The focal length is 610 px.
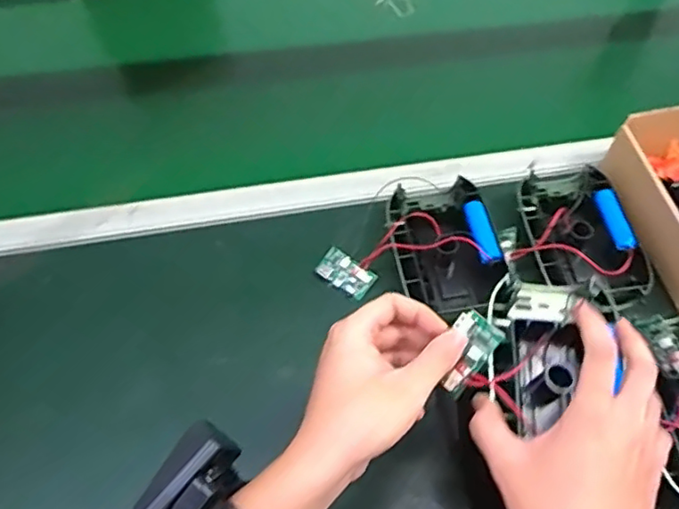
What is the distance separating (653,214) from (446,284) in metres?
0.217

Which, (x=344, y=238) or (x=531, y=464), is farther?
(x=344, y=238)

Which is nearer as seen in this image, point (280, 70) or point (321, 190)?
point (321, 190)

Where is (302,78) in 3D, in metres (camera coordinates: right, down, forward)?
(-0.046, -0.229, 0.815)

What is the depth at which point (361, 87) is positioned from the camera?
2.719 feet

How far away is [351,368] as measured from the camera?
38.1 centimetres

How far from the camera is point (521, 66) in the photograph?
0.858 metres

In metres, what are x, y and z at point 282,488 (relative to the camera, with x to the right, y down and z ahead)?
(-0.033, 0.136, 0.357)

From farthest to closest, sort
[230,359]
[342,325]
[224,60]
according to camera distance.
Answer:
[224,60] > [230,359] > [342,325]

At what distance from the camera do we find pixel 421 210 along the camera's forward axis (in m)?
0.601

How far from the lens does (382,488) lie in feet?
1.623

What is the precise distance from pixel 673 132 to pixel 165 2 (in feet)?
2.424

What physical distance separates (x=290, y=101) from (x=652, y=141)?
454 mm

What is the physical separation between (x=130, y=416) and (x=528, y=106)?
2.409ft

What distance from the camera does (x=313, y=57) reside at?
2.614ft

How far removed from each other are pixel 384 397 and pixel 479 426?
0.226 feet

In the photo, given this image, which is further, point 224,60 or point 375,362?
point 224,60

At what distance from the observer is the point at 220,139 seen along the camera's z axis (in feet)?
2.859

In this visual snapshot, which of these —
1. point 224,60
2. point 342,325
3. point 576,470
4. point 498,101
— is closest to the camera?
point 576,470

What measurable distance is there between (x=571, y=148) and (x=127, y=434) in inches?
21.21

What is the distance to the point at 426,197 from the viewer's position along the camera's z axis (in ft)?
2.031

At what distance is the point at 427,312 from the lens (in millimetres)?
420

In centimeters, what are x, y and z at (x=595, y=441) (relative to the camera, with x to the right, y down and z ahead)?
(15.1, 11.1, 34.7)
